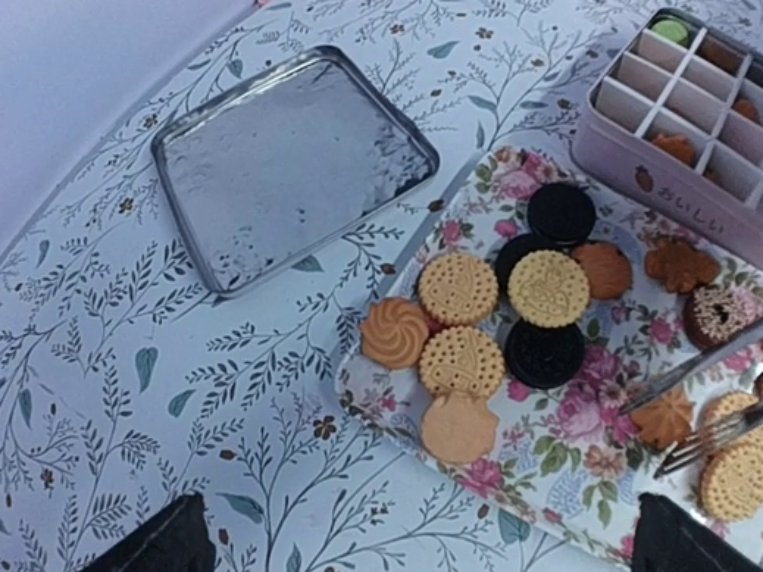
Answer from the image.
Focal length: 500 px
I want a half-size crop that includes the part of the floral tray seen at [568, 466]. Which half do I discard, left or right? Answer: left
If the robot turns its camera a little to the right, does the floral tray seen at [568, 466] move toward the middle of the view? Answer: yes
The lilac divided box seen at [749, 194] would fall on which page of a book spread, right or left, if the image is printed mirrored? Answer: left
